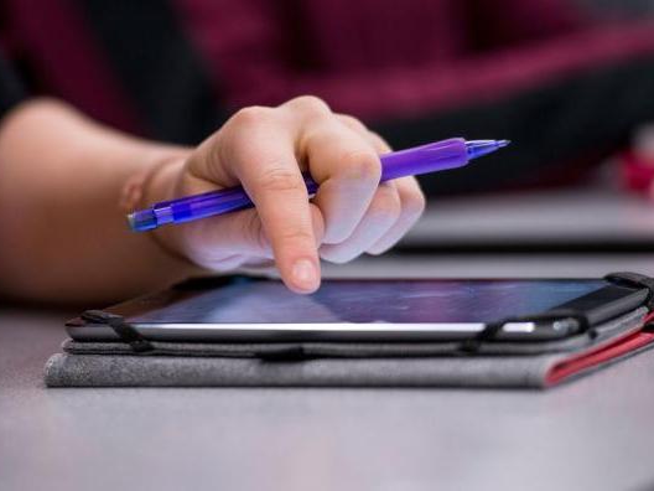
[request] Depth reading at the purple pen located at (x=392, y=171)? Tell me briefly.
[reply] Around 28.6 inches.
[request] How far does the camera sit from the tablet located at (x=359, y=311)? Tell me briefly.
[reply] Somewhere near 27.6 inches.
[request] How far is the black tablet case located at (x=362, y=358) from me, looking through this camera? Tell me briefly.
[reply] The depth is 26.4 inches.
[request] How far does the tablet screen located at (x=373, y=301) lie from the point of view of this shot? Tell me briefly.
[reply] The camera is 28.4 inches from the tablet screen located at (x=373, y=301).
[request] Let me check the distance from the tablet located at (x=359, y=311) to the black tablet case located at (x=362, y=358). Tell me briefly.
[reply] That's roughly 1.3 inches.
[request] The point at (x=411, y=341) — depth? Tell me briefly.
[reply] The point at (x=411, y=341) sits about 26.2 inches away.
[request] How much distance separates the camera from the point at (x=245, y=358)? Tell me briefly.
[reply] Maybe 26.9 inches.
